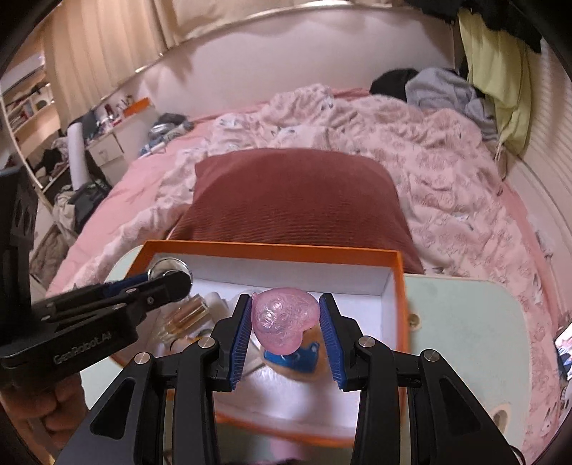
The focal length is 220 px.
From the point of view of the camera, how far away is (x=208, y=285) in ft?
0.747

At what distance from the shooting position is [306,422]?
128mm

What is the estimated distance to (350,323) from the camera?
0.300 feet

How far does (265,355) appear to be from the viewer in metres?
0.150

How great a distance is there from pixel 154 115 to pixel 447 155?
1.625 metres

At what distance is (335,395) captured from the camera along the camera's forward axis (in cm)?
14.0

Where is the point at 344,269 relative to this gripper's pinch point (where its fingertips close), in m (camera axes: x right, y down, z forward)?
(0.045, -0.017, 0.036)

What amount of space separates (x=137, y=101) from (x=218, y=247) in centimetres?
168.8

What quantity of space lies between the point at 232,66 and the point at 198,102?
0.327 m

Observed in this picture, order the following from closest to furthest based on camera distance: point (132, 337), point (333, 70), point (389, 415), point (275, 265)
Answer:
point (389, 415), point (132, 337), point (275, 265), point (333, 70)

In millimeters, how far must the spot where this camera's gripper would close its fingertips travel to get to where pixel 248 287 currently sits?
93

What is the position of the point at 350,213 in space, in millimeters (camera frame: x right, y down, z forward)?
(64, -30, 210)

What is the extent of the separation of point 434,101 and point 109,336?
105.5cm

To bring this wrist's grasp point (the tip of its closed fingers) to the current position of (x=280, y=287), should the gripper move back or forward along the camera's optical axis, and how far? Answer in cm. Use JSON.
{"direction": "forward", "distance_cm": 7.1}

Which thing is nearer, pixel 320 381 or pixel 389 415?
pixel 389 415

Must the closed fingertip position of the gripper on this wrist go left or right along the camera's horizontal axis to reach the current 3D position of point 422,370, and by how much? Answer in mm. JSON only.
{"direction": "right", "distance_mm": 48}

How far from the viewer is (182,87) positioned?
1005 mm

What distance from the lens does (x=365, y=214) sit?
0.211m

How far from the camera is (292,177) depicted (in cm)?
23.2

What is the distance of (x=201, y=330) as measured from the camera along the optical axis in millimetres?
197

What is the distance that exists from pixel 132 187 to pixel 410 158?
1089mm

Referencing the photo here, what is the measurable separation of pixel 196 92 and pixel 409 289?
4.762 feet

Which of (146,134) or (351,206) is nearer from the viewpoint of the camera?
(351,206)

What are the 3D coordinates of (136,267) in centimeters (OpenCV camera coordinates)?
(-15.3, 2.5, 19.0)

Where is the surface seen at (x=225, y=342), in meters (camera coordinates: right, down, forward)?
(-0.023, 0.039, 0.078)

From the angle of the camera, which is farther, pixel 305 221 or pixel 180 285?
pixel 305 221

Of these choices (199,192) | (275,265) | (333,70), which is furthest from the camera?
(333,70)
